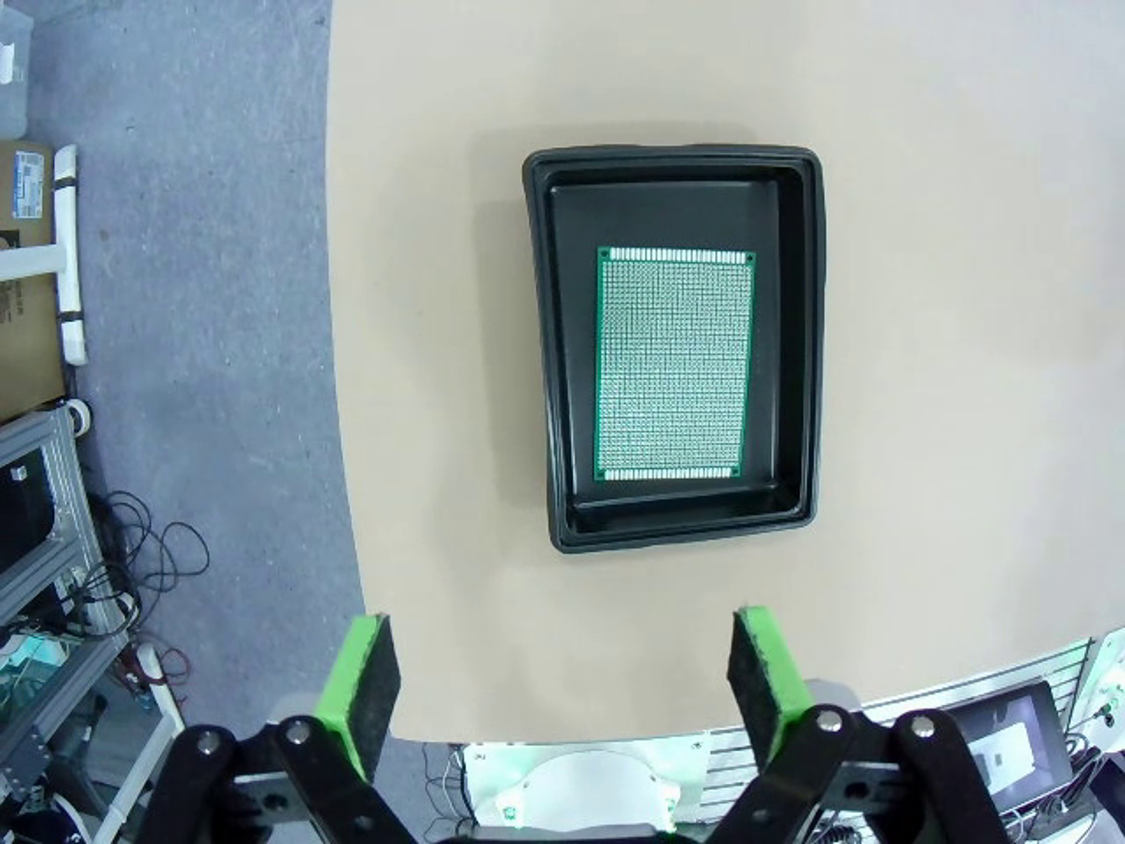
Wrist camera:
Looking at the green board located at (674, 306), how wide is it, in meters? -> My estimate is 0.080 m.
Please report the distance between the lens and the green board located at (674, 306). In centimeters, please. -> Looks like 30.6 cm.
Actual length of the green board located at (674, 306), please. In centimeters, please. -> Estimated 11.8 cm.
